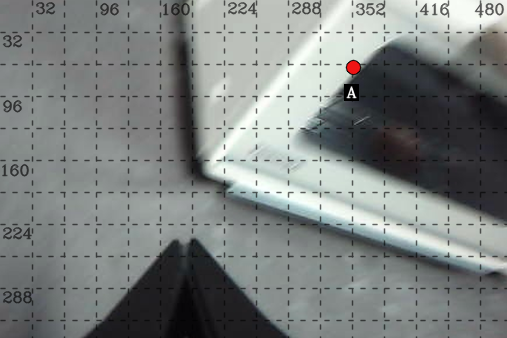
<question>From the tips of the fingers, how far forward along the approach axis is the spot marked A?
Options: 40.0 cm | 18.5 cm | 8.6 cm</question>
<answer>18.5 cm</answer>
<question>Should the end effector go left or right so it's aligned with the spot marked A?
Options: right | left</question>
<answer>right</answer>
